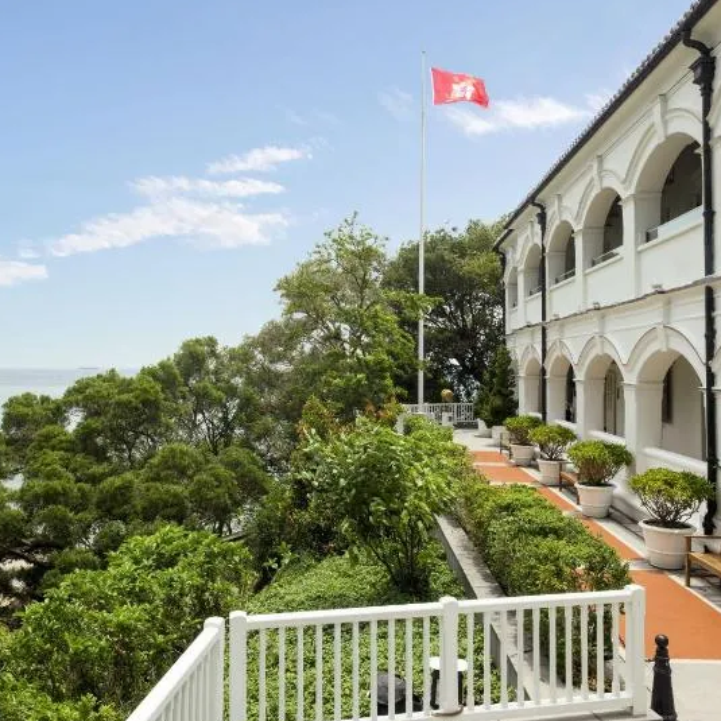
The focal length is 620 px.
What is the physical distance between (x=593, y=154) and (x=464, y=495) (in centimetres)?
909

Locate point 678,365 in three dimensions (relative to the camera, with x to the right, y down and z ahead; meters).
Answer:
(7.49, 0.13, 14.50)

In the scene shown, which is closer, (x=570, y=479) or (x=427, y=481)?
(x=427, y=481)

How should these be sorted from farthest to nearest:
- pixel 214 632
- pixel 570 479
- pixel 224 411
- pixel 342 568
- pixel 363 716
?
pixel 224 411
pixel 570 479
pixel 342 568
pixel 363 716
pixel 214 632

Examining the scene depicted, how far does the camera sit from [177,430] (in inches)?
931

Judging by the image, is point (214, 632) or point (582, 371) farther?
point (582, 371)

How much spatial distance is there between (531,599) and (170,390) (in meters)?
21.7

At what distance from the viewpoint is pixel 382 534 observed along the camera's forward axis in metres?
7.16

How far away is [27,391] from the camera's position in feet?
74.4

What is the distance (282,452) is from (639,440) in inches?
638

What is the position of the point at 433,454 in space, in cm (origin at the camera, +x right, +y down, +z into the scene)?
(101, 131, 858)

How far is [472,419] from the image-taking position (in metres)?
30.0

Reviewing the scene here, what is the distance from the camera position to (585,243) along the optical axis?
15.0m

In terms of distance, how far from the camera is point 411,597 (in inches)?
286

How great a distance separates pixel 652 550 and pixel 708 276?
4110mm

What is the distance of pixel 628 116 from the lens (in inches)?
472

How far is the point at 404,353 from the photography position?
2023cm

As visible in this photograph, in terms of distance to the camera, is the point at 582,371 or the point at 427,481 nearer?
the point at 427,481

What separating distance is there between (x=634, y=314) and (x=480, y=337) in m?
21.5

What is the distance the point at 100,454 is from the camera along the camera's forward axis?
67.0 ft

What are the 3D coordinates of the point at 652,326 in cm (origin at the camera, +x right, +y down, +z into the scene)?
(527, -61, 1110)

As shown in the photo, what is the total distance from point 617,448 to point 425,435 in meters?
3.88

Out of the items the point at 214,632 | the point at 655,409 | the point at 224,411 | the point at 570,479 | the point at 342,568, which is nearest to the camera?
the point at 214,632
